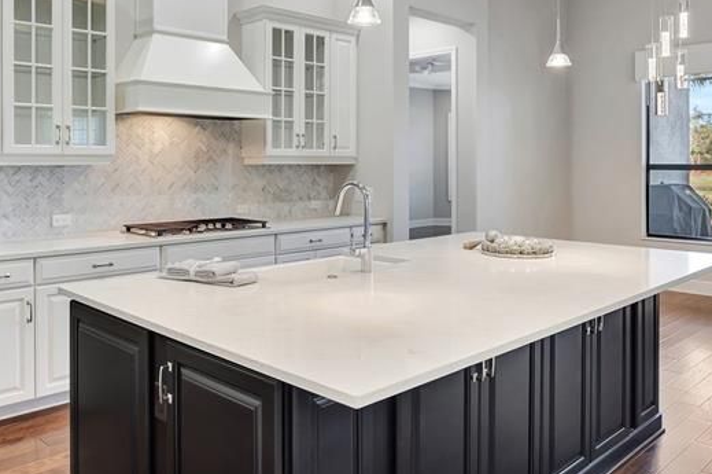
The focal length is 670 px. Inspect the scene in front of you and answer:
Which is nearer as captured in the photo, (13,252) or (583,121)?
(13,252)

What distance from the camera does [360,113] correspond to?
5.41 meters

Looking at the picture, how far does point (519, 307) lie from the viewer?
228 cm

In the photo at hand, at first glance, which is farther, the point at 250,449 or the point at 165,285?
the point at 165,285

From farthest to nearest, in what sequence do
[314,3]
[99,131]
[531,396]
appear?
[314,3] > [99,131] > [531,396]

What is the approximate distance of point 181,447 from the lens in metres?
2.03

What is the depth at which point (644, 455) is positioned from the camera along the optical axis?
3274mm

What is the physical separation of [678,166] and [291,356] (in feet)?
21.0

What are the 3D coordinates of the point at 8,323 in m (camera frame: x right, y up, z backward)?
(-1.77, -0.43, -3.41)

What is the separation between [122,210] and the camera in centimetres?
439

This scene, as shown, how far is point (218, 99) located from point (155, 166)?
690 millimetres

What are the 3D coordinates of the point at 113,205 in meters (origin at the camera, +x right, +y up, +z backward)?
(-1.60, 0.22, -4.34)

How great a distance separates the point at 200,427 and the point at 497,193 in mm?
5082

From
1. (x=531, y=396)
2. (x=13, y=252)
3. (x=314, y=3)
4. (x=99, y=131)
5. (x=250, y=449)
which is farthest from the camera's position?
(x=314, y=3)

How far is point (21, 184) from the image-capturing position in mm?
3884

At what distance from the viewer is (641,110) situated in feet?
23.2

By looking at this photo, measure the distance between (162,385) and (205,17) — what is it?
9.97 feet

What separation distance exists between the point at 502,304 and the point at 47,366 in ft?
8.29

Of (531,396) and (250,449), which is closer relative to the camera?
(250,449)

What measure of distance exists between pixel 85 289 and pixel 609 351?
2.19 metres

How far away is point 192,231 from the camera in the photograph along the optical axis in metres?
4.19

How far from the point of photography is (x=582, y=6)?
7.32 meters

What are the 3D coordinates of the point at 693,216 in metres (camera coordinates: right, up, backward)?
(3.39, 0.24, -6.94)
